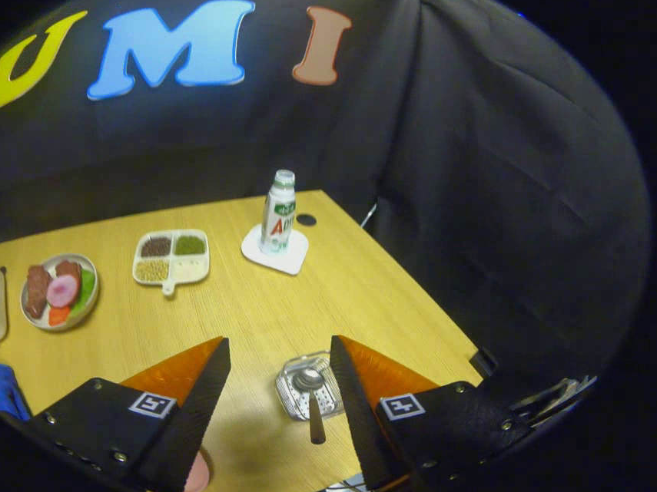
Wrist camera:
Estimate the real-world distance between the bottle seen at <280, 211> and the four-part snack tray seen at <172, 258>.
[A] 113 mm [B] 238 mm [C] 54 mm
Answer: [B]
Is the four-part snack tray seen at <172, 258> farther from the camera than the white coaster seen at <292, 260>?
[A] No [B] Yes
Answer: [A]
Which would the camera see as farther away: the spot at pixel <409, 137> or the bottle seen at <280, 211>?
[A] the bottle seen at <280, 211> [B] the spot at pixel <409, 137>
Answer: [B]
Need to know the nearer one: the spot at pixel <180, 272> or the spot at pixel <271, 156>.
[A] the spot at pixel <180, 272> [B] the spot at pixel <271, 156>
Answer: [A]
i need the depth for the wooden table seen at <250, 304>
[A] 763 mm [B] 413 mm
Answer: [B]
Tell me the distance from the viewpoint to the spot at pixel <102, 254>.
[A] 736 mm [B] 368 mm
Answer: [B]
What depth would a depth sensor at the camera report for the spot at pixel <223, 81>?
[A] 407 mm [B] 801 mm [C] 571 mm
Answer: [A]
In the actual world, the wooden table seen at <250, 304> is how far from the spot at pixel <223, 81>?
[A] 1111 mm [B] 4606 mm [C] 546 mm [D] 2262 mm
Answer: [C]
